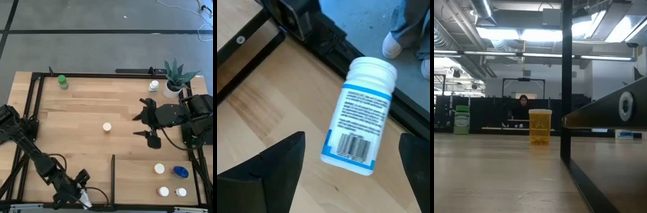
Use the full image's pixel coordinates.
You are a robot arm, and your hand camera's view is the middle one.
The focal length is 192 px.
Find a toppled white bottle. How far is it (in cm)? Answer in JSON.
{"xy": [361, 116], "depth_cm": 13.9}
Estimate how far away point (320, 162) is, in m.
0.185
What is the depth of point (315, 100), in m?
0.205
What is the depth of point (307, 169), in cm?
18.5
